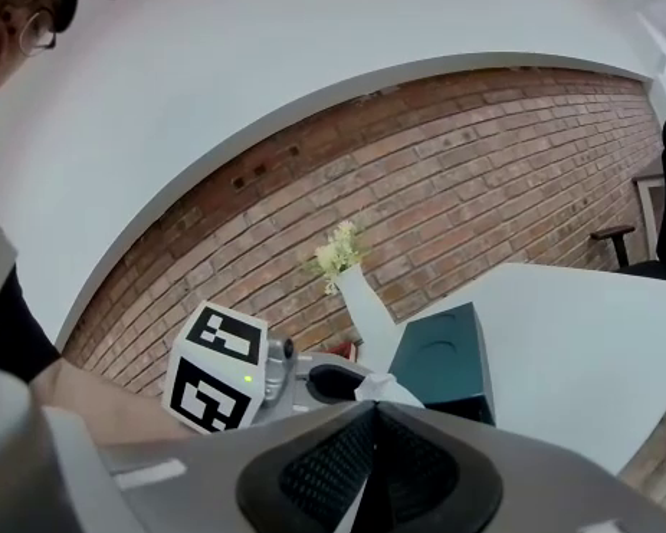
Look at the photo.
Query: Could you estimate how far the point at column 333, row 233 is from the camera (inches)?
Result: 25.3 in
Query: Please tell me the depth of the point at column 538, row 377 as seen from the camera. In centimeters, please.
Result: 19.1 cm
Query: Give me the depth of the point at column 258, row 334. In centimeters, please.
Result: 18.0 cm
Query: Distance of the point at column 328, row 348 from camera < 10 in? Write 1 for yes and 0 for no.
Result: 0
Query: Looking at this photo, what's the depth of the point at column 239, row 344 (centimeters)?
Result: 15.4 cm
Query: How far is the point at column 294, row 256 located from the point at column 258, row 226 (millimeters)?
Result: 143 mm
